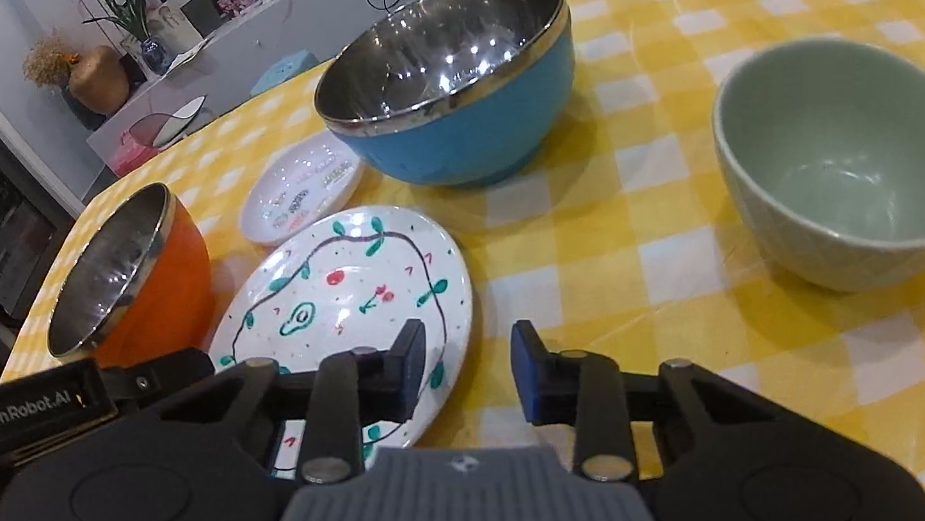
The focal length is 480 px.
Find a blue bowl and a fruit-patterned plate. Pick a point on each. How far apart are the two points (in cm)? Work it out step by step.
Blue bowl: at (502, 70), depth ≈ 16.0 cm
Fruit-patterned plate: at (345, 281), depth ≈ 21.4 cm
Difference in the image plane ≈ 10.4 cm
Depth difference = 21.4 − 16.0 = 5.4 cm
Straight-line distance = √(difference in the image plane² + depth difference²) = √(10.4² + 5.4²) = 11.7 cm
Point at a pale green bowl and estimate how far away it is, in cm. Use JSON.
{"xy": [851, 159], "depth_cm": 13.6}
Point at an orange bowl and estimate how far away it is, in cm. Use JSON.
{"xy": [136, 295], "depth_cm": 18.2}
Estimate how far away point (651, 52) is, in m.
0.246
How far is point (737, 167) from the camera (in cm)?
11.2
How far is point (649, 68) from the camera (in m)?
0.237
